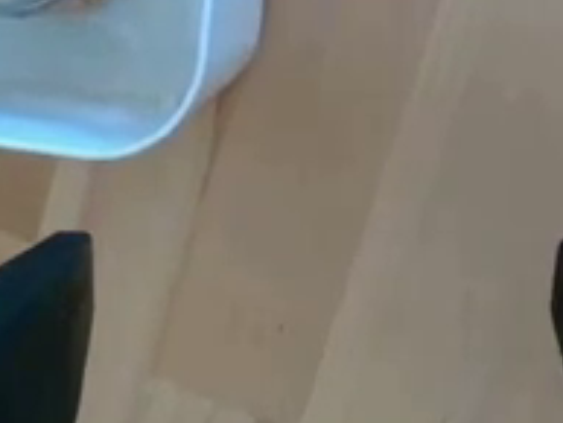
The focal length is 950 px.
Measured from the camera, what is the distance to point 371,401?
0.279 m

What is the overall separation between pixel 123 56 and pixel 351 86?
67 millimetres

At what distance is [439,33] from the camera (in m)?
0.258

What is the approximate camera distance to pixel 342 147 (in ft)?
0.880

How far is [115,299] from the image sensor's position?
289 mm

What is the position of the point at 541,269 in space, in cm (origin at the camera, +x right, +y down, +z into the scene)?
(7.0, 1.5, 26.4)

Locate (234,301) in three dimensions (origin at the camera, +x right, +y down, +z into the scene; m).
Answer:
(-0.014, 0.026, 0.282)

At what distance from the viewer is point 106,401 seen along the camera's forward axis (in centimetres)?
29.5

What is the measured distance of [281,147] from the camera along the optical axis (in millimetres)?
272

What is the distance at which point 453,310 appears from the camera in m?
0.270

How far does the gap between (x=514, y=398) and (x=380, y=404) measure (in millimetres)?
37

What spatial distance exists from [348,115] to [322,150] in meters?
0.012

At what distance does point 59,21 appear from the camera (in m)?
0.275

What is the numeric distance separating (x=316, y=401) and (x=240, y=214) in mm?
58

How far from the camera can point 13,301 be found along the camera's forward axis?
8.5cm

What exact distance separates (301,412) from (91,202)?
3.46 inches

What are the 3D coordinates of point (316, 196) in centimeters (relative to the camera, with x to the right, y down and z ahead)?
(1.0, -0.5, 27.2)

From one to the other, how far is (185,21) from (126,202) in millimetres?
57
